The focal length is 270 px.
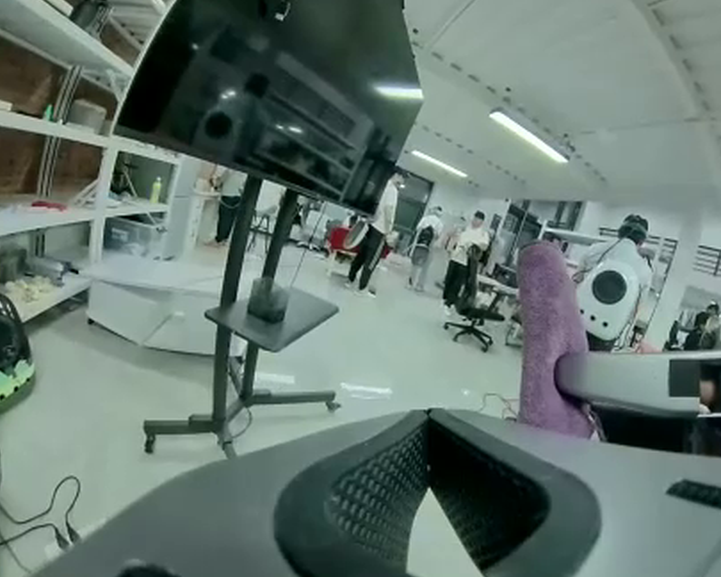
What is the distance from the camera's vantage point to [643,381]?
7.9cm

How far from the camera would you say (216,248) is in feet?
12.68

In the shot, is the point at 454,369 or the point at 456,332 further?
the point at 456,332

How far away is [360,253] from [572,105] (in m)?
3.12

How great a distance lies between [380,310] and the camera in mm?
3220

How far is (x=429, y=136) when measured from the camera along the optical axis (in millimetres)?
4300

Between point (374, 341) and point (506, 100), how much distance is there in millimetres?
3123

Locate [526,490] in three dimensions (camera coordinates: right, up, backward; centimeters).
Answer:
(4.1, -5.6, -5.3)

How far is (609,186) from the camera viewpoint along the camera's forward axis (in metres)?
2.91

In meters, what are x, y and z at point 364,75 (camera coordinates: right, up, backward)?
(-0.019, 0.690, -0.743)

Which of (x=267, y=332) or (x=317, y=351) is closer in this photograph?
(x=267, y=332)

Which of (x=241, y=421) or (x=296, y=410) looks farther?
(x=296, y=410)

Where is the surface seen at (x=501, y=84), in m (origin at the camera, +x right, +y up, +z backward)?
(1.430, 2.266, -2.221)

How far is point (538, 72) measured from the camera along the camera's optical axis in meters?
1.76

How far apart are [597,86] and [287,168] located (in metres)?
2.86

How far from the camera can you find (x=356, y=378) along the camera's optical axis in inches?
69.20

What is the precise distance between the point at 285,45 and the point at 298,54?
0.05 metres

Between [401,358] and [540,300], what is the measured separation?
2.15 meters

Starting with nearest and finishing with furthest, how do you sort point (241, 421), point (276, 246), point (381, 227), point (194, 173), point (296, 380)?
point (276, 246), point (241, 421), point (296, 380), point (194, 173), point (381, 227)

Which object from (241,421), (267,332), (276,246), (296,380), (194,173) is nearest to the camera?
(267,332)

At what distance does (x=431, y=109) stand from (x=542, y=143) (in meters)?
1.70

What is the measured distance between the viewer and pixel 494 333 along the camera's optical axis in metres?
3.50

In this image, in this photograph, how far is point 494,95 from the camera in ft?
8.03
